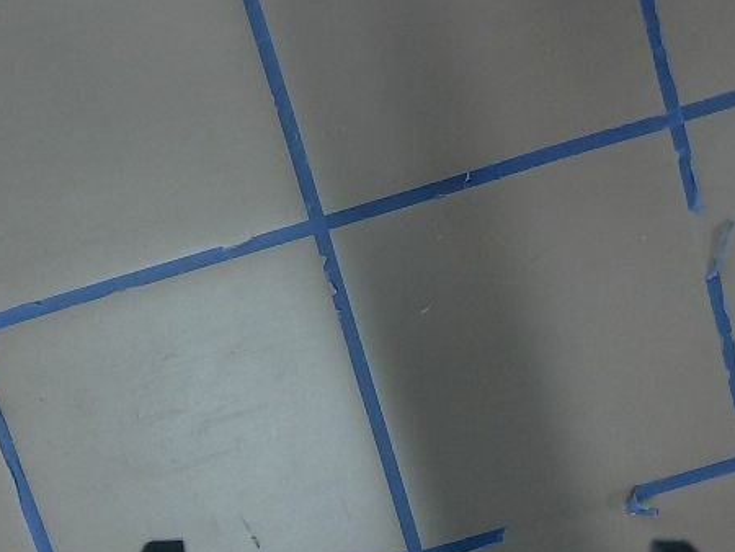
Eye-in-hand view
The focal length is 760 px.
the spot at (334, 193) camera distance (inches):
19
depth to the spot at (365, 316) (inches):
20
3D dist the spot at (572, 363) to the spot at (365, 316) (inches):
6
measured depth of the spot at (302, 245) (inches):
19
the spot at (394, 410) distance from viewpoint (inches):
20
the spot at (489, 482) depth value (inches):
20
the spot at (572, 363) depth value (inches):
20
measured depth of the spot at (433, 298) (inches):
20
